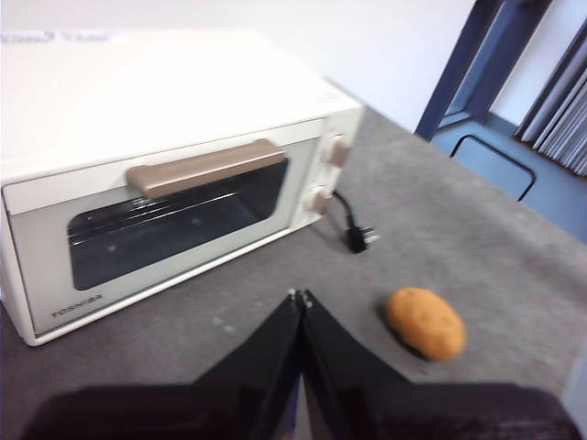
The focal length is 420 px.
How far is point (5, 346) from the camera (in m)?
0.37
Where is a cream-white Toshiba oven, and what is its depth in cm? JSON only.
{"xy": [166, 160], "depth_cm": 31.7}
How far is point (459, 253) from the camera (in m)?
0.66
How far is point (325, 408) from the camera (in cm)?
8.5
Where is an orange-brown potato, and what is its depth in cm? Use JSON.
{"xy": [424, 321], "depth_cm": 46.1}
